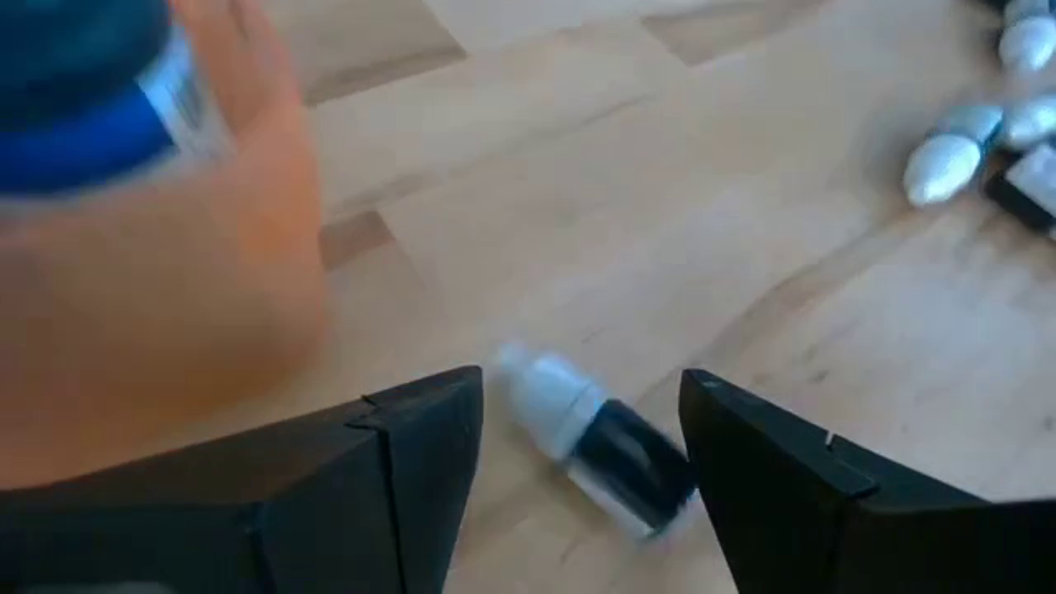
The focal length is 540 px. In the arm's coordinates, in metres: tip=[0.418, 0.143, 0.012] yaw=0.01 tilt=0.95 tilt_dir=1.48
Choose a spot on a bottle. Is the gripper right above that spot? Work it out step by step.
Bottle: pixel (624, 462)
Spot straight below the gripper: (586, 393)
Offset right in the picture ≈ 0.007 m
Offset up in the picture ≈ -0.014 m
Picture right, in the arm's axes = (cos(yaw), sin(yaw)) = (cos(0.01), sin(0.01)) = (1.000, 0.010)
Picture up, in the arm's axes = (-sin(yaw), cos(yaw)) = (-0.010, 1.000)
Move = offset right * picture right + offset up * picture up = 0.007 * (1.000, 0.010) + (-0.014) * (-0.010, 1.000) = (0.007, -0.014) m
Goal = tip + move = (0.418, 0.143) + (0.007, -0.014) = (0.425, 0.129) m
Distance to move = sqrt(0.007^2 + (-0.014)^2) = 0.016 m
Lined up (within 0.02 m)? 0.016 < 0.02, so yes
